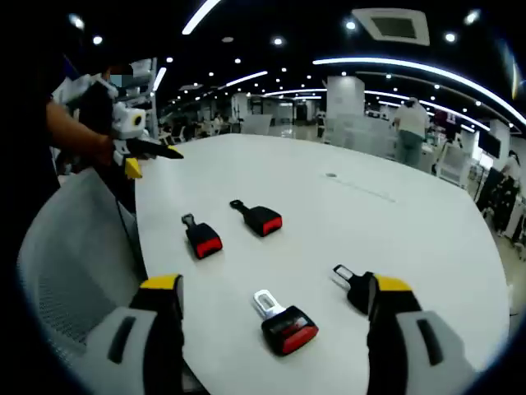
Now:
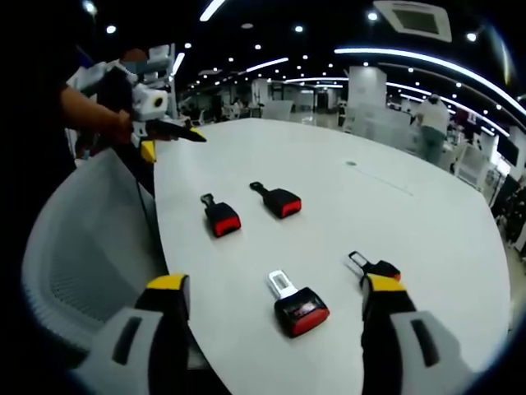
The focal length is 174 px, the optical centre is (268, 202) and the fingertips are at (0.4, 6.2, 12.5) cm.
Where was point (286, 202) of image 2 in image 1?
[267, 219]
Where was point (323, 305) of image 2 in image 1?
[311, 323]
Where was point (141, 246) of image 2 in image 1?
[124, 267]
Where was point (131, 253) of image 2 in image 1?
[116, 274]
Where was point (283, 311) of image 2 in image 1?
[270, 331]
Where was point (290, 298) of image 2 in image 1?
[277, 317]
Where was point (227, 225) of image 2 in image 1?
[208, 247]
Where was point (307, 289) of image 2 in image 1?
[294, 307]
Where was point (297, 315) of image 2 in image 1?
[285, 334]
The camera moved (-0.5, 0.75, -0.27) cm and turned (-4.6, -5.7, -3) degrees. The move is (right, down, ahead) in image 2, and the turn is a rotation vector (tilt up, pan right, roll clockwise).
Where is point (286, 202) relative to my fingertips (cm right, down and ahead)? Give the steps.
Match in image 1: (267, 219)
Lens distortion: small
With the camera's turn undone = (267, 219) rotated by (4.6, 5.7, 3) degrees = (284, 205)
Disparity in y = 205 - 202 = 3 px, too small to triangulate
Depth by eye ≈ 31.2 cm
Right of the camera = (x - centre x) × depth / focal length = (286 - 268) × 31.2 / 174 = 3.2 cm
Down from the camera = (y - centre y) × depth / focal length = (202 - 202) × 31.2 / 174 = 0.0 cm
Offset = (right, down, depth) - fingertips = (3.2, 0.0, 31.2) - (0.4, 6.2, 12.5) = (2.8, -6.2, 18.7) cm
Between the fingers? no
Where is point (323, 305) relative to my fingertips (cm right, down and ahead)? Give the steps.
Match in image 1: (311, 323)
Lens distortion: too large to triangulate
Depth by eye ≈ 15.2 cm
Right of the camera ≈ 5.7 cm
Down from the camera ≈ 10.8 cm
Offset = (right, down, depth) - fingertips = (5.7, 10.8, 15.2) - (0.4, 6.2, 12.5) = (5.3, 4.6, 2.7) cm
Between the fingers? no
